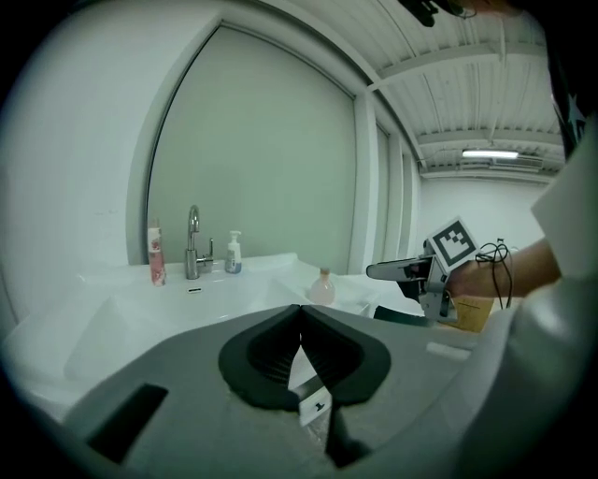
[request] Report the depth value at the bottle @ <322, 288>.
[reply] 402 mm.
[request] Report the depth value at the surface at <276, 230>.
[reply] 856 mm.
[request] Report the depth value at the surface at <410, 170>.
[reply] 2226 mm.
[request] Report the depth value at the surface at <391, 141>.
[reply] 1786 mm.
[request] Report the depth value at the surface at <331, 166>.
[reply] 1089 mm.
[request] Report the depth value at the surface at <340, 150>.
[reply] 1148 mm.
